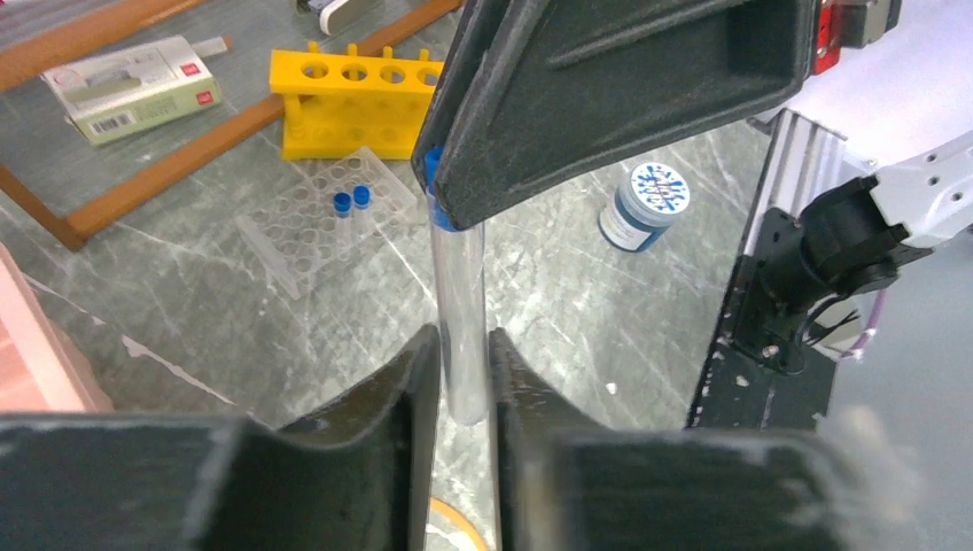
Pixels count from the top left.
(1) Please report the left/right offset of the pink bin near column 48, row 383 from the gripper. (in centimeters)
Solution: Best guess: 19.4 centimeters left.
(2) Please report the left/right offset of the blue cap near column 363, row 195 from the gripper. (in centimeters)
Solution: Best guess: 8.8 centimeters left.
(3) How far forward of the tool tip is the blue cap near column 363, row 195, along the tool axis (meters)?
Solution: The blue cap near column 363, row 195: 0.203 meters.
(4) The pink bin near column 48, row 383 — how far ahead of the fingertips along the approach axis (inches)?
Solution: Roughly 0.9 inches ahead of the tips.
